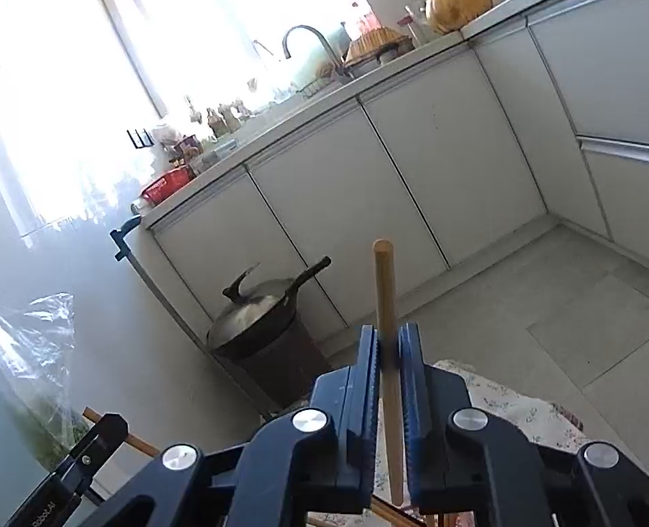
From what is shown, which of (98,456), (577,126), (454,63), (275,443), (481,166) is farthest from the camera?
(481,166)

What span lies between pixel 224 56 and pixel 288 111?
46.4cm

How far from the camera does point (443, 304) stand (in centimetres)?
140.6

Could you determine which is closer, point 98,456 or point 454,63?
point 98,456

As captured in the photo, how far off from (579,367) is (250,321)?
836mm

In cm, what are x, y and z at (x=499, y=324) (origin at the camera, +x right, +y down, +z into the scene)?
(50.3, 18.2, 113.5)

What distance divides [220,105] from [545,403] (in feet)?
5.754

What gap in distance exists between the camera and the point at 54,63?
45.03 inches

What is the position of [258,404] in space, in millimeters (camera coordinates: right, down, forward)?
(-201, 409, 1163)

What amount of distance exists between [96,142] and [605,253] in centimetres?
170.9

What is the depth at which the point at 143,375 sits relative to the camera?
0.975 metres

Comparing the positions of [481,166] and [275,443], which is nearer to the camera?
[275,443]

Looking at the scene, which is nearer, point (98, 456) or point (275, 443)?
point (275, 443)

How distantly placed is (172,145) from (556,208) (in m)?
1.613

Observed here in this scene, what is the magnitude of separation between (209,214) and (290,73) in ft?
2.204

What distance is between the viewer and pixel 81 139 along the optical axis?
118.5 cm

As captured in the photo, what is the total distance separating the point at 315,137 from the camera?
124.8 cm

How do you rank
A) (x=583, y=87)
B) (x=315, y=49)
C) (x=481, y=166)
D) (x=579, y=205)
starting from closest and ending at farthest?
(x=583, y=87), (x=579, y=205), (x=481, y=166), (x=315, y=49)

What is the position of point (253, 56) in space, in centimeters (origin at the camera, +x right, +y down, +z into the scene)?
(-36.0, -94.9, 176.6)

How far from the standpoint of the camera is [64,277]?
87.2cm

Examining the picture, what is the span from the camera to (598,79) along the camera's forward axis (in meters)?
0.639

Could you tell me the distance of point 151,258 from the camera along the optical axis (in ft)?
4.221

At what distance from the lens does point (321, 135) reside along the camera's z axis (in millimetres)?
1245
